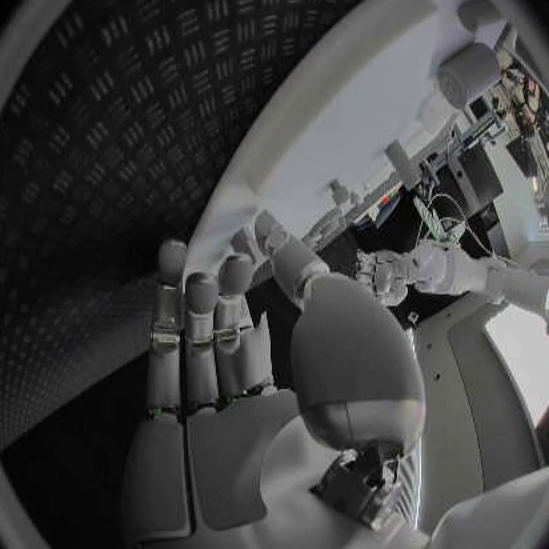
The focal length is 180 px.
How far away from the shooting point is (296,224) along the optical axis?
0.206 metres

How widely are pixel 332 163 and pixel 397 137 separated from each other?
0.310 feet

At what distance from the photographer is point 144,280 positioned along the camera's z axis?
107 millimetres

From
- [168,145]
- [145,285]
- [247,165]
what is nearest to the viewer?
[168,145]

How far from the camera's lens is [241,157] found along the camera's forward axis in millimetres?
77

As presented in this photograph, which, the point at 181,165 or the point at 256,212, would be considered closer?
the point at 181,165

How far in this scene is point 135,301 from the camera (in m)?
0.115

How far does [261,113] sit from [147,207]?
60 mm

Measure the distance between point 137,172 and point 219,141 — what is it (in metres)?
0.035

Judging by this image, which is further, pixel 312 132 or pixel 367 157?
pixel 367 157

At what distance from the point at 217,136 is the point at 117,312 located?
124 mm

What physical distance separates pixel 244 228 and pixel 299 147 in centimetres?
7.4

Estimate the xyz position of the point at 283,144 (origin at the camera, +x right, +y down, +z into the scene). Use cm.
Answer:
(0.4, -4.4, 6.9)

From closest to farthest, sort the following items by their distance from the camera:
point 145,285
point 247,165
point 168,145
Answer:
point 168,145 → point 247,165 → point 145,285

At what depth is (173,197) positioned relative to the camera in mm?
76

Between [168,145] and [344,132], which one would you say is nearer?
[168,145]

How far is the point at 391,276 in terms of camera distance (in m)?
0.359

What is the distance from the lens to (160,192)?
0.222 feet

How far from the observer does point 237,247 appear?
0.130 meters

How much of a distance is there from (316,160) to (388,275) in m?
0.360

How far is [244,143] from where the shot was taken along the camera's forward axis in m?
0.074

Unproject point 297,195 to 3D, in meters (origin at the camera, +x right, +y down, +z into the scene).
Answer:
(0.015, -0.041, 0.112)

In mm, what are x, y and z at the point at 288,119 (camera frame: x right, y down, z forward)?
(5, -51, 63)
